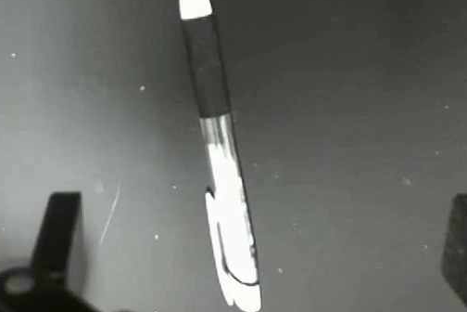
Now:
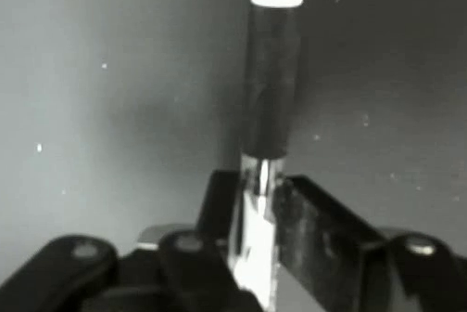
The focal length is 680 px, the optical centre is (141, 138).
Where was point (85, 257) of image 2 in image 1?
on the gripper
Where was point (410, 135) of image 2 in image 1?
[271, 132]
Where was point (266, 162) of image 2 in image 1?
moved
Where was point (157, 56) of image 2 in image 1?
[59, 50]
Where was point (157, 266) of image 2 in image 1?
on the gripper
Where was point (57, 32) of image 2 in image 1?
out of view
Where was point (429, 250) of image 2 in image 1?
on the gripper
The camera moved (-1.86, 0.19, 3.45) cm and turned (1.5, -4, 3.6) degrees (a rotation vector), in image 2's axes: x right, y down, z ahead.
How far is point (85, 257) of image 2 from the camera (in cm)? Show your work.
Same point in image 1: it moves with the camera, so can't triangulate
Depth by eye ≈ 12.1 cm
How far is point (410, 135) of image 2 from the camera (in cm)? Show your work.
Same point in image 1: (271, 132)
Lens distortion: small
Corrected for the turn = (271, 132) rotated by (-1.5, 4, -3.6) degrees = (321, 140)
Shift in x = 321 - 410 = -89 px
Pixels from centre = 321 - 141 = 180 px
Depth = (focal length × move right - pixels from centre × move ahead) / shift = (680 × (-1.86) - 180 × 3.45) / (-89) = (-1264.8 - 621) / (-89) = -1885.8 / (-89) = 21.2 cm
